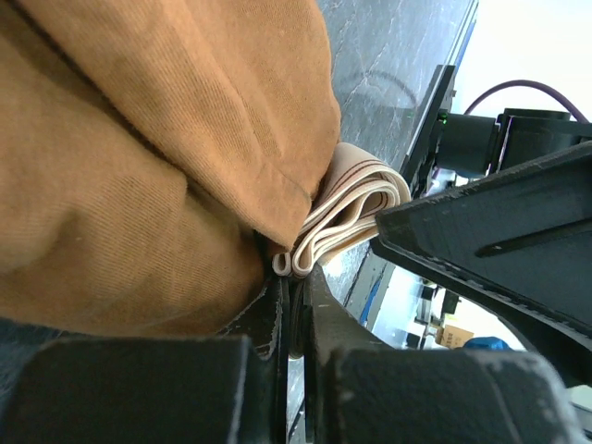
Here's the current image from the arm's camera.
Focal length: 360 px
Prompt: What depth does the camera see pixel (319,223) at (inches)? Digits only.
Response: 5.1

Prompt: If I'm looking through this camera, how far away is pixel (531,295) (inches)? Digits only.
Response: 4.6

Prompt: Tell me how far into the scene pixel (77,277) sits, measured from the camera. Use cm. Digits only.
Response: 6.6

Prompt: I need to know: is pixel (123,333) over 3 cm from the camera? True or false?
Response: True

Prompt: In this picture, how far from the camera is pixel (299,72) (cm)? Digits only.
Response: 10.9

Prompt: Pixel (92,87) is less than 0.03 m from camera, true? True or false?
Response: False

